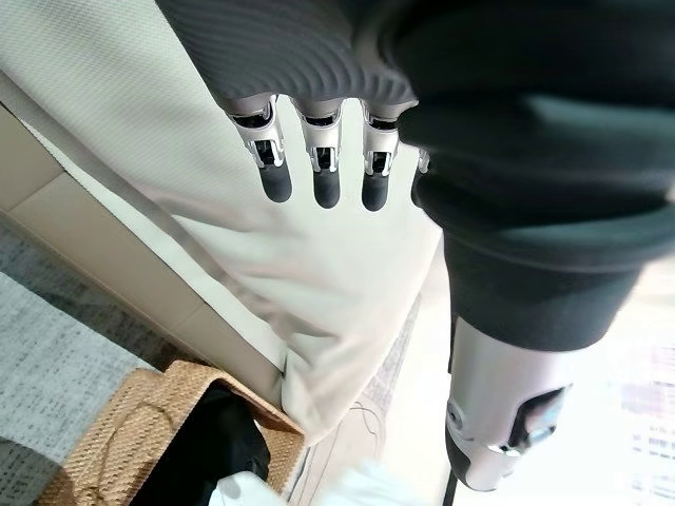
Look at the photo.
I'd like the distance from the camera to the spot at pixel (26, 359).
Around 48.2 cm
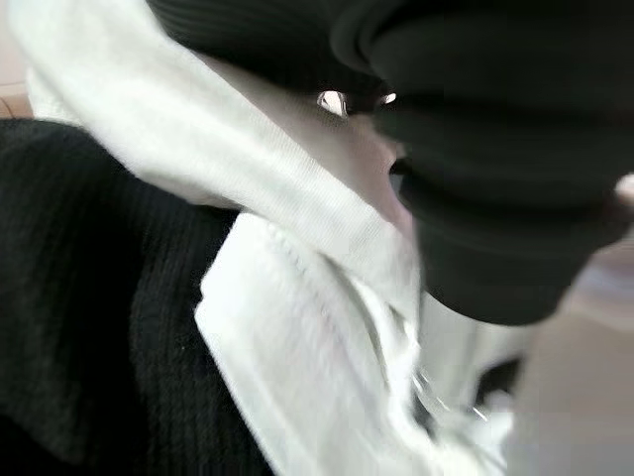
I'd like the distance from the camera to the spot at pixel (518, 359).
Around 7.3 cm
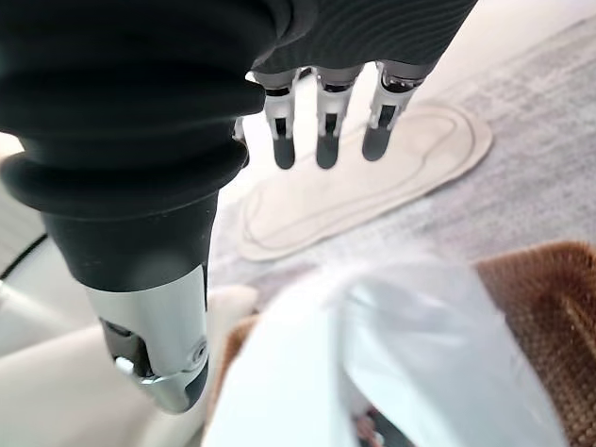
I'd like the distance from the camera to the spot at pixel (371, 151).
Around 17.0 cm
